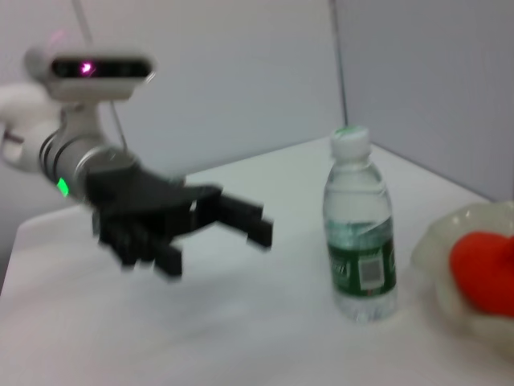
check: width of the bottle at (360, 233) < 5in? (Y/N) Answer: Y.
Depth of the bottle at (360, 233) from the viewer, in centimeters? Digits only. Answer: 40.8
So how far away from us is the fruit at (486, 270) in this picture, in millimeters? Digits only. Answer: 412
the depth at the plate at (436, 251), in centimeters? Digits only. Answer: 45.6
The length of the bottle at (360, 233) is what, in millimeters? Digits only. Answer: 178
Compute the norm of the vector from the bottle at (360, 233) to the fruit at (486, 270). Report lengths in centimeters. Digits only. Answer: 11.0
